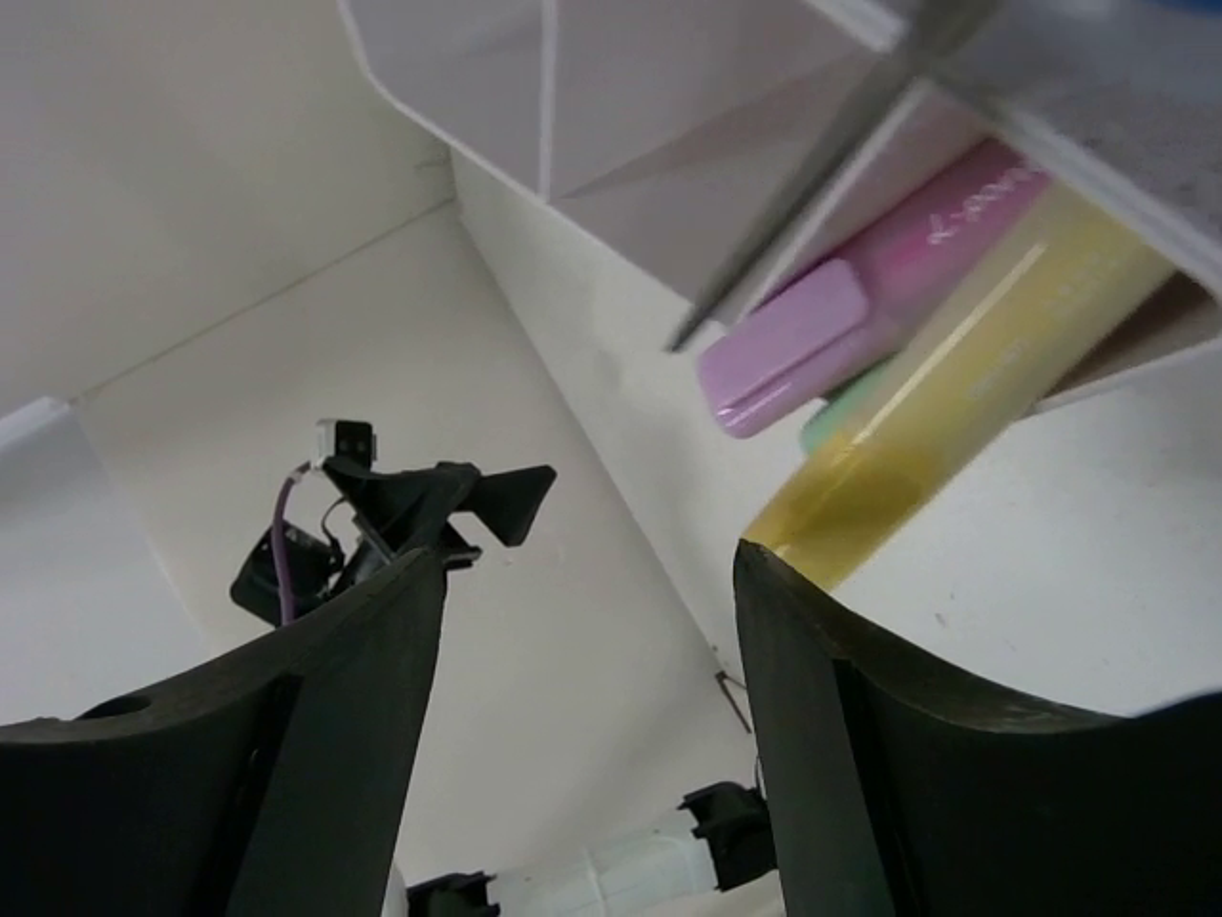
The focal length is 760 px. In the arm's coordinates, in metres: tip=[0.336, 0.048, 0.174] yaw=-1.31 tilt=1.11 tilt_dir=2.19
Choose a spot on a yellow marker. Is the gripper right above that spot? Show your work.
Yellow marker: pixel (1072, 272)
Where the gripper would land: (810, 443)
Gap right in the picture ≈ 0.010 m
Gap up in the picture ≈ 0.055 m
Picture right, in the arm's axes = (cos(yaw), sin(yaw)) = (cos(-1.31), sin(-1.31)) = (0.258, -0.966)
Picture up, in the arm's axes = (-sin(yaw), cos(yaw)) = (0.966, 0.258)
Move = gap right × picture right + gap up × picture up = 0.010 × (0.258, -0.966) + 0.055 × (0.966, 0.258) = (0.056, 0.005) m
Goal = tip + move = (0.336, 0.048) + (0.056, 0.005) = (0.392, 0.053) m
Distance to move = √(0.056² + 0.005²) = 0.056 m
Lined up (within 0.02 m)? 0.056 ≥ 0.02, so no
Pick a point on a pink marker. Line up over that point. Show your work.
Pink marker: pixel (854, 310)
Where the gripper would land: (810, 443)
Gap right in the picture ≈ -0.014 m (as if seen from straight overhead; perspective puts the point's pixel right of the landing spot)
Gap up in the picture ≈ 0.021 m
Picture right, in the arm's axes = (cos(yaw), sin(yaw)) = (cos(-1.31), sin(-1.31)) = (0.258, -0.966)
Picture up, in the arm's axes = (-sin(yaw), cos(yaw)) = (0.966, 0.258)
Move = gap right × picture right + gap up × picture up = -0.014 × (0.258, -0.966) + 0.021 × (0.966, 0.258) = (0.017, 0.019) m
Goal = tip + move = (0.336, 0.048) + (0.017, 0.019) = (0.353, 0.067) m
Distance to move = √(0.017² + 0.019²) = 0.025 m
Lined up to begin with (within 0.02 m)? 0.025 ≥ 0.02, so no
